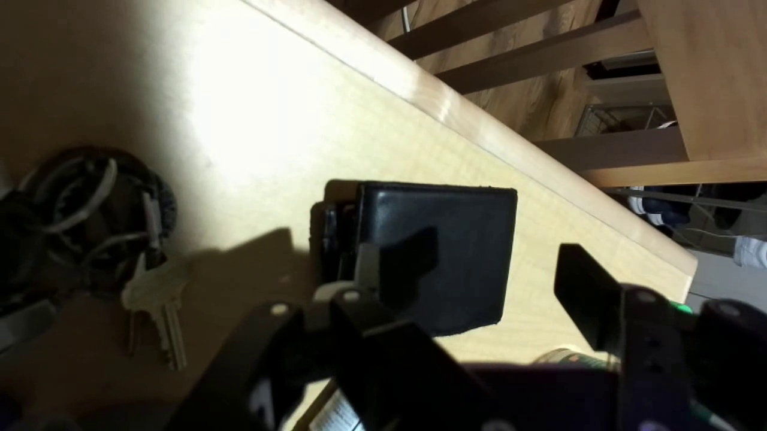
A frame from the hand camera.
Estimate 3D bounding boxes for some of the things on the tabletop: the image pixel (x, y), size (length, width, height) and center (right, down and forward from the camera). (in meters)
1. silver key: [157, 291]; [0.052, 0.023, 0.018]; [-0.091, 0.041, 0.176] m

